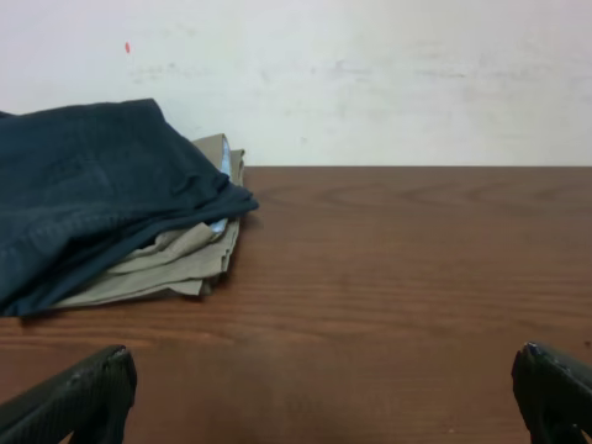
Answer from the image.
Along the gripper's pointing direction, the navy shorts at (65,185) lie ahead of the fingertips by 305 mm.
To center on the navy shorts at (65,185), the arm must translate left.
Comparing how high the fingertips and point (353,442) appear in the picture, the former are higher.
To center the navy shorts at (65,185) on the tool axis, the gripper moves 262 mm to the left and 71 mm down.
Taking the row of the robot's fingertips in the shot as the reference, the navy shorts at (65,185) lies above it.
